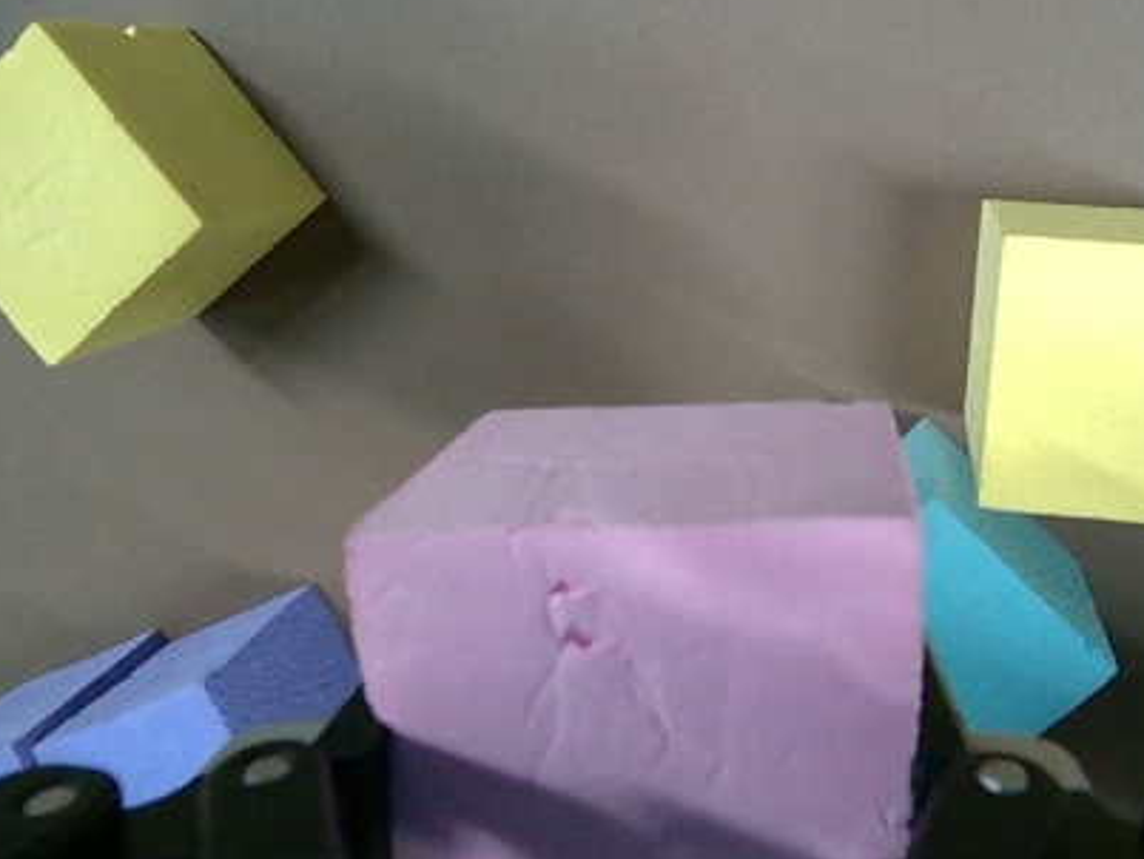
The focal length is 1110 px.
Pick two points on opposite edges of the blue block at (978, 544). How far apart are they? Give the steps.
Physical size ≈ 8.1 cm
Opposite edges: (930, 422), (1051, 726)
Apparent size = √((1051 - 930)² + (726 - 422)²) = 327 px
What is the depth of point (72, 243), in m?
0.26
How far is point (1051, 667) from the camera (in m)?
0.25
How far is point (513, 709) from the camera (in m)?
0.12
